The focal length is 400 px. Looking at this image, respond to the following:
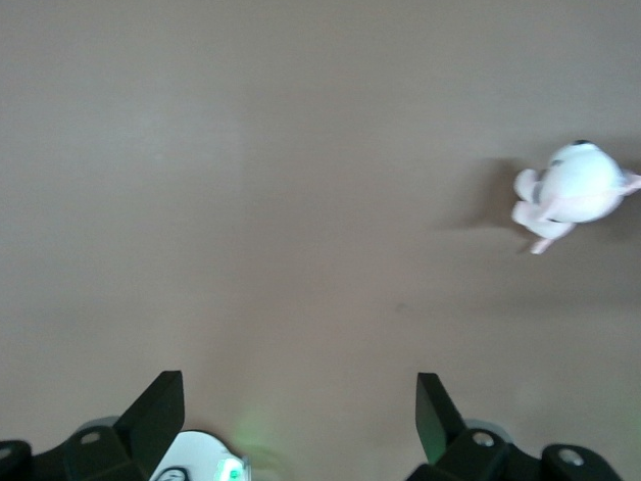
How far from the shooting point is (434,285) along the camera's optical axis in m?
0.713

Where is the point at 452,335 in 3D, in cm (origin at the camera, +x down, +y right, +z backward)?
(17.6, 24.6, -72.8)

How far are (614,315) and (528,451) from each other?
314 millimetres

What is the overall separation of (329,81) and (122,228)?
438 mm

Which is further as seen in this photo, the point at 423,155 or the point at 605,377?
the point at 605,377

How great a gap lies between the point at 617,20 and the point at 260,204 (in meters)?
0.664

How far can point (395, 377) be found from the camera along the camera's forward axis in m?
0.740

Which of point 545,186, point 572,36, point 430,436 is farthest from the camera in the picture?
point 572,36

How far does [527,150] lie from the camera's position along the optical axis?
677mm

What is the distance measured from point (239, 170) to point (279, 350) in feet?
1.098

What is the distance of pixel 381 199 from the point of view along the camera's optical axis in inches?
27.17

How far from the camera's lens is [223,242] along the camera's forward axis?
2.299 ft

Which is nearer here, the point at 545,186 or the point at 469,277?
the point at 545,186

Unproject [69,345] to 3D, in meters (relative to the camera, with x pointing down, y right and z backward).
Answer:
(0.195, -0.465, -0.730)

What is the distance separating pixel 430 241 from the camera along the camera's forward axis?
701mm

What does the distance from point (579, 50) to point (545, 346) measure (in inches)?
20.57

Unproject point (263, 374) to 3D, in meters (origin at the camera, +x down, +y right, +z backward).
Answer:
(0.251, -0.106, -0.739)

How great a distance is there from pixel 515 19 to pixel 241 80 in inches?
18.23

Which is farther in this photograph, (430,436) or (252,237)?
(252,237)

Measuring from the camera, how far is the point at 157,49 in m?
0.652

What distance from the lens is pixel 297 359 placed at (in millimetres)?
734

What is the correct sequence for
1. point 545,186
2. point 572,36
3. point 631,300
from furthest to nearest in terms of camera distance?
point 631,300 > point 572,36 > point 545,186

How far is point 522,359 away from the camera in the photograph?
736 millimetres
